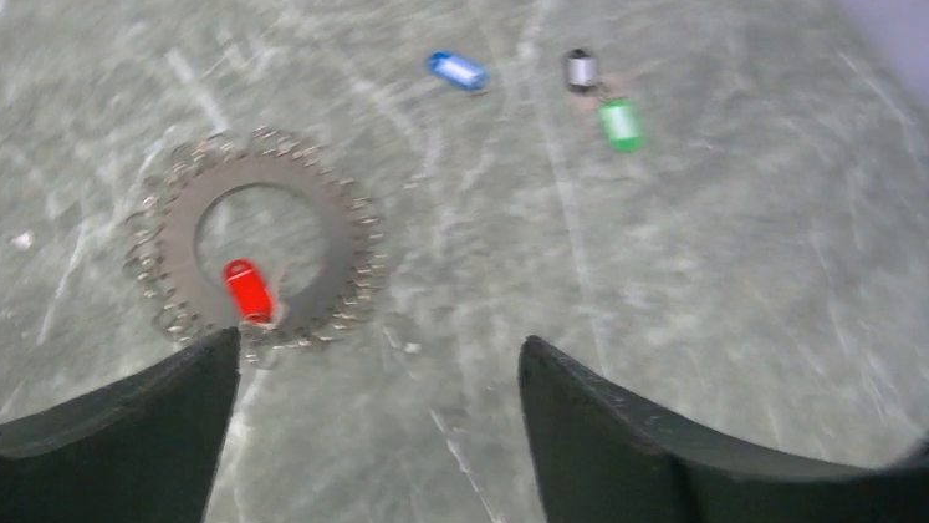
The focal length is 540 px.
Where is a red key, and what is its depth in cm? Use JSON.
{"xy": [241, 277], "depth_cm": 35.4}
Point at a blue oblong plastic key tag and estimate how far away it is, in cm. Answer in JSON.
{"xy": [458, 70], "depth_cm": 43.8}
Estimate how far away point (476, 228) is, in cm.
40.2
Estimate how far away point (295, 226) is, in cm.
37.7
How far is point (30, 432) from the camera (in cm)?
7.9
